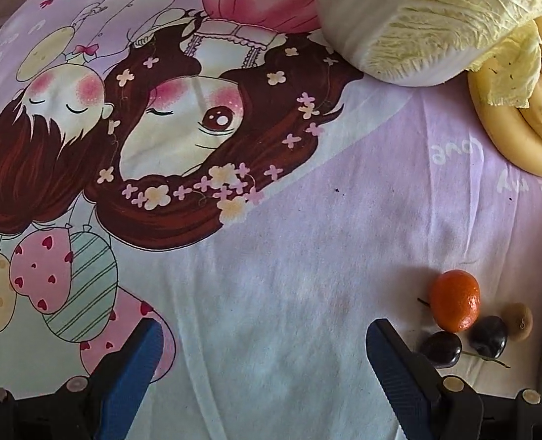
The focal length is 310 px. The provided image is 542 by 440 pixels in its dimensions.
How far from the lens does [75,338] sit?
0.197 metres

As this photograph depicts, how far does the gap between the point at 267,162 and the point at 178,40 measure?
166mm

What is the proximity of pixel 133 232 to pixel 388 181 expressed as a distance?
0.205 meters

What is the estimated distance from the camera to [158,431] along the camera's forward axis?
0.186 meters

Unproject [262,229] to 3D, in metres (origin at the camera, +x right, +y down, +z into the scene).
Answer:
(-0.006, 0.007, 0.224)

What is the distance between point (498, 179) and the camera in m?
0.243

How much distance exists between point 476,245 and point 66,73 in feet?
1.450

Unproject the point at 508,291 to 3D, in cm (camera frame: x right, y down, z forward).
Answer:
(22.1, 6.1, 21.6)

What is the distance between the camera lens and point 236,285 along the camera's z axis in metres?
0.216

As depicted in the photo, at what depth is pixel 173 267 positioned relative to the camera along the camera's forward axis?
216mm

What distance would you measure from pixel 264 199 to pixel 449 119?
0.202 metres

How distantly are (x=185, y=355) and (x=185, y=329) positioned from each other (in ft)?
0.068

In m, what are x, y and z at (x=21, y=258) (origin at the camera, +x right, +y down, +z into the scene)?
(-0.224, 0.029, 0.208)

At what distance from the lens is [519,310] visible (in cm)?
20.8

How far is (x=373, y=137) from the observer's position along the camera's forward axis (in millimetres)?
245

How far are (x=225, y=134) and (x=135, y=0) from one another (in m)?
0.246

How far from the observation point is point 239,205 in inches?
8.93

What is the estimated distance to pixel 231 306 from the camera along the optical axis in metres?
0.212
